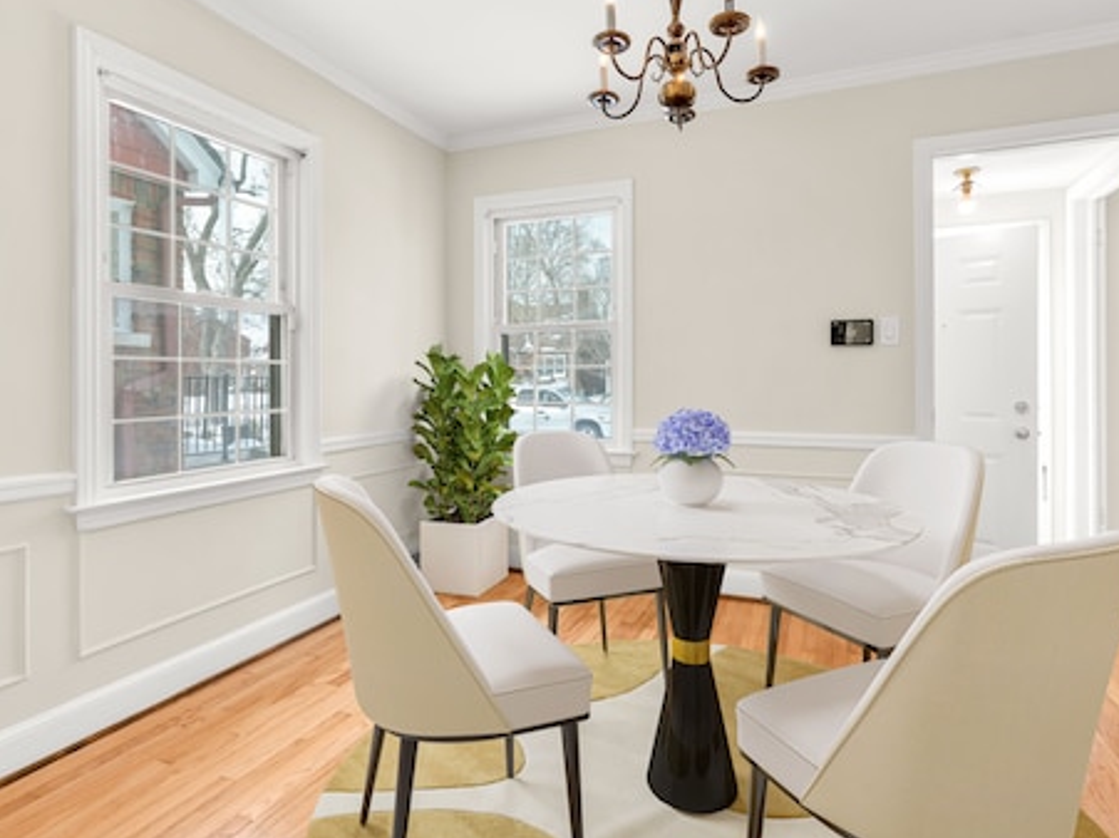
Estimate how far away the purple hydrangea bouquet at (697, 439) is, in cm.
176.3
